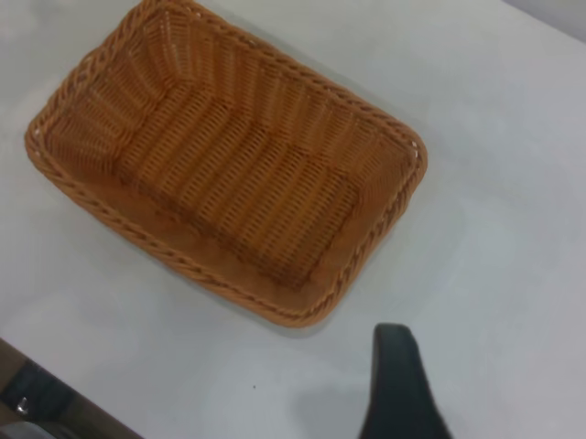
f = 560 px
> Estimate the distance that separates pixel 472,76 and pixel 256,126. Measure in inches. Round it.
Approximately 9 inches.
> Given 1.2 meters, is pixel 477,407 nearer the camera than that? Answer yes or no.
Yes.
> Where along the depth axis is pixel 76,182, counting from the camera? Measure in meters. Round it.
Approximately 0.47 meters.
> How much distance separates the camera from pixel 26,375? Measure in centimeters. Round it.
Approximately 52 centimeters.
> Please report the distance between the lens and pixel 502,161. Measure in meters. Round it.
Approximately 0.57 meters.
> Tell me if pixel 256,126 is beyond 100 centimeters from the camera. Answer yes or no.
No.
